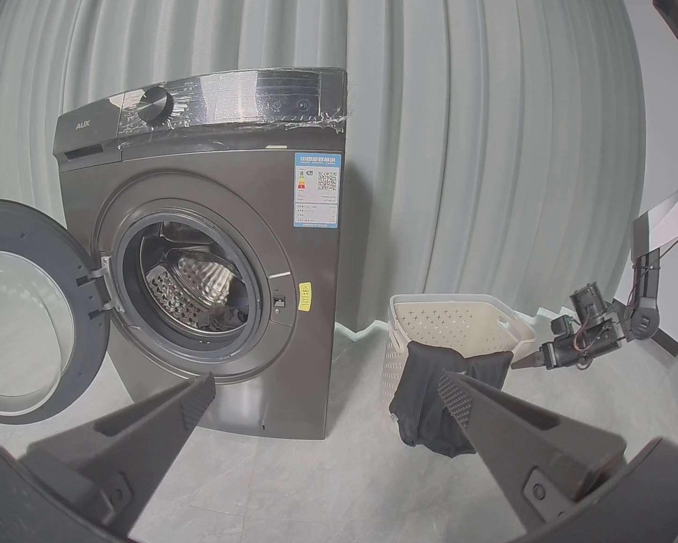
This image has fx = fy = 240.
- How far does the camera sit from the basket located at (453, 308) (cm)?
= 74.0
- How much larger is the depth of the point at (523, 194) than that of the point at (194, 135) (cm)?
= 65.4
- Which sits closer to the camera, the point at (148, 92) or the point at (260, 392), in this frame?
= point at (148, 92)
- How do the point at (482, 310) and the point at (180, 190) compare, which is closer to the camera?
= point at (180, 190)
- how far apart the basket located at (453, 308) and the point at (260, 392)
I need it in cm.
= 61.1
